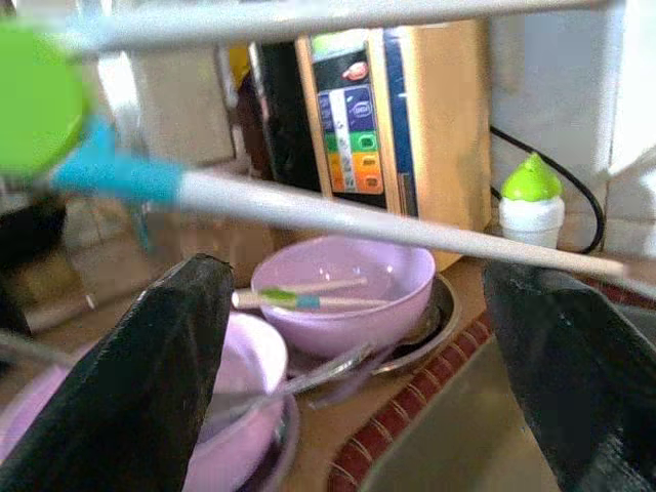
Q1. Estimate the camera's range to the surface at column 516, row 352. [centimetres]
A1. ~8.3 centimeters.

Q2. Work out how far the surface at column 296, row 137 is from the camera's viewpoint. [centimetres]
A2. ~44.4 centimeters.

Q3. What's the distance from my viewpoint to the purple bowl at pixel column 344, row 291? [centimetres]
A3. ~33.3 centimeters.

